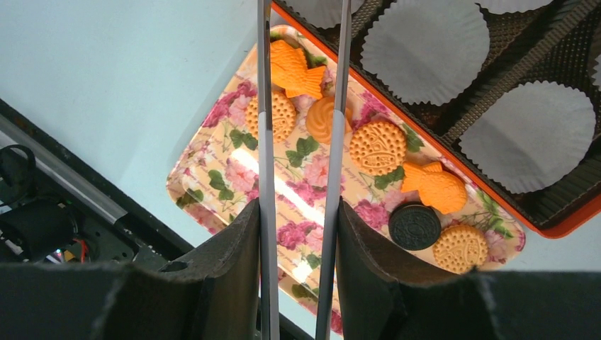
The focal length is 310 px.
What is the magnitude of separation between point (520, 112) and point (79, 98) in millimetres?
420

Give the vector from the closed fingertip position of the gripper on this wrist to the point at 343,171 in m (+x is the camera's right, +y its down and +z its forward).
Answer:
(0.039, -0.015, 0.138)

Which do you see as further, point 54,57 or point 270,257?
point 54,57

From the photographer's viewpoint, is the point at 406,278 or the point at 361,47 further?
the point at 361,47

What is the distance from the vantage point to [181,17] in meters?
0.276

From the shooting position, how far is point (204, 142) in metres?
0.305

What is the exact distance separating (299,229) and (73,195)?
27.4cm

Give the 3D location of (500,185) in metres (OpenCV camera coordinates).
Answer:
(0.169, 0.013, 0.259)

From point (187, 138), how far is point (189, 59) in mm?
78

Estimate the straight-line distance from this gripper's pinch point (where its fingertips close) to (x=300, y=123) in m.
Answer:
0.144

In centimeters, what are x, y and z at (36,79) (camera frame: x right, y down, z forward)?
(-28.6, -9.7, 32.5)

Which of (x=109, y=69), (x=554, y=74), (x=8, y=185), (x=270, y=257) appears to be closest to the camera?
(x=270, y=257)

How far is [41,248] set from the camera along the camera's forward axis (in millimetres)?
321

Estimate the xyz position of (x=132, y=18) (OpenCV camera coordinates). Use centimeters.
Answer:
(-16.1, -14.2, 28.4)

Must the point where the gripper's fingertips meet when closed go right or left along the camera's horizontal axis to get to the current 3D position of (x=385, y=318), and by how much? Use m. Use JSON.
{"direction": "right", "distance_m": 0.017}

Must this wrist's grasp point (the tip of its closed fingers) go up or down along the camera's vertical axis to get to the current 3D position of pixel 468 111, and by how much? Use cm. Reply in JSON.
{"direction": "up", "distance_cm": 5.8}

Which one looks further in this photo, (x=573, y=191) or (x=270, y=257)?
(x=573, y=191)

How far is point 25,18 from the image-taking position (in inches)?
12.00

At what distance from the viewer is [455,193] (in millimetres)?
258

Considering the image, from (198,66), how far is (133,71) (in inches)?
2.80

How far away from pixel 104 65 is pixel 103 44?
0.020 metres

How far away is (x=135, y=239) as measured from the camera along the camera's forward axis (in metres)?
0.364

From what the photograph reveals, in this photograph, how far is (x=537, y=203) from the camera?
0.801 feet

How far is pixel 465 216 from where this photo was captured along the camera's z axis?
0.281m

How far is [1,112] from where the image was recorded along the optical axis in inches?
13.79

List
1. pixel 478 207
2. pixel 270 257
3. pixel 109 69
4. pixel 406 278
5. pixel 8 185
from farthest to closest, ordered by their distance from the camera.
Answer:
pixel 8 185, pixel 109 69, pixel 478 207, pixel 270 257, pixel 406 278

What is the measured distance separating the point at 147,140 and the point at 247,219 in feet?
0.852
